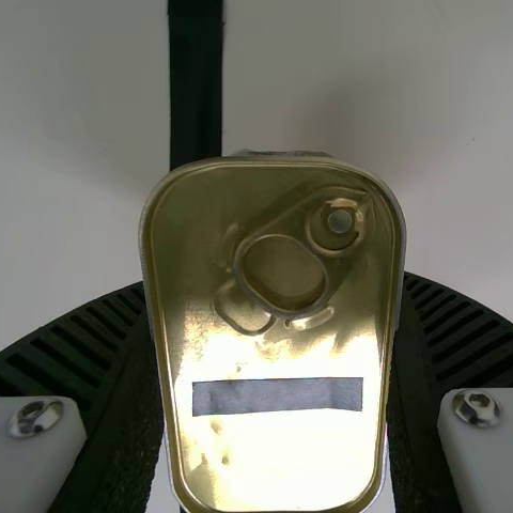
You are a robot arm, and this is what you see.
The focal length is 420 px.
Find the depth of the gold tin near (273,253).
85mm.

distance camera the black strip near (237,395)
92mm.

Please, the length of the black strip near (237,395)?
37mm.

